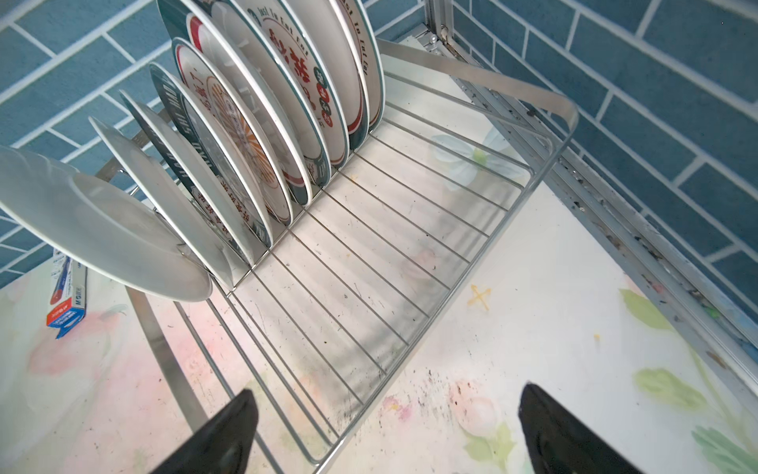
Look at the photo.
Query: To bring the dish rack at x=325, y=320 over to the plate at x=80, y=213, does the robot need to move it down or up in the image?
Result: up
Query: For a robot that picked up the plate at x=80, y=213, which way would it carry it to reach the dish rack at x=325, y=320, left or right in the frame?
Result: right
